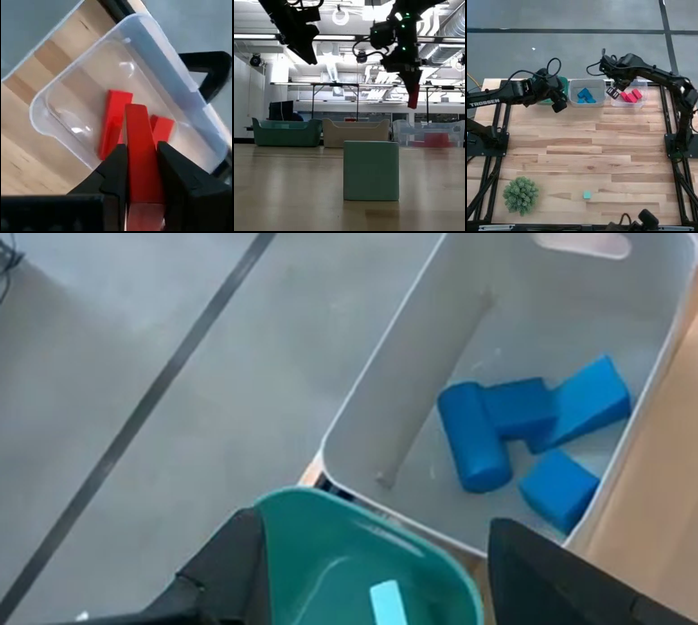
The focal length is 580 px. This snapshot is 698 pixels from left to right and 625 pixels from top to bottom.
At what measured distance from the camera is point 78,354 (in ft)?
7.01

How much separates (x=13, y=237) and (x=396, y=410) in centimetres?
298.6

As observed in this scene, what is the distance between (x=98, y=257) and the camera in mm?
2379

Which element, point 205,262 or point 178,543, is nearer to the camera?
point 178,543

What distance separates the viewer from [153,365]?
6.344ft

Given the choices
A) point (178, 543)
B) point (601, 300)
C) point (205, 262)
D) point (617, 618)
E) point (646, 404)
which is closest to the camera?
point (617, 618)

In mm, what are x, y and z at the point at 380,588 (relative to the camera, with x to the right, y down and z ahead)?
(16, 79, 287)

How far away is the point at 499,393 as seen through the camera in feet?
1.15

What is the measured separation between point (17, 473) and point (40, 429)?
0.16 m

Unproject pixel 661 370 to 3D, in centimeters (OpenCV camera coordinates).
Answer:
(16.8, -3.1, 30.7)

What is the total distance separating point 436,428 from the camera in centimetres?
38.2

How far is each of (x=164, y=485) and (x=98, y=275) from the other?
109.6cm

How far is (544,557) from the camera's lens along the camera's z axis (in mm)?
85

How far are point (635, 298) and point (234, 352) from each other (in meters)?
1.56

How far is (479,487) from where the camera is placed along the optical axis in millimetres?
341

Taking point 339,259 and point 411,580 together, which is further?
point 339,259

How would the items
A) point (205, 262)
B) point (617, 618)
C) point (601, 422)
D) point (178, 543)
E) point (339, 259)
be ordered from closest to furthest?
point (617, 618), point (601, 422), point (178, 543), point (339, 259), point (205, 262)

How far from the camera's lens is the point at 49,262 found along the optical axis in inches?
98.77

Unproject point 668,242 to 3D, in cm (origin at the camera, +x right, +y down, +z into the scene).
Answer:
(16.5, -9.6, 29.4)

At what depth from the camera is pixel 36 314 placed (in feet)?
7.78

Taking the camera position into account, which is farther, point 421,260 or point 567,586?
point 421,260

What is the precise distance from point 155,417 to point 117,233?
100.0 cm

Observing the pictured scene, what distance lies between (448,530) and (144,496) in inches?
58.62
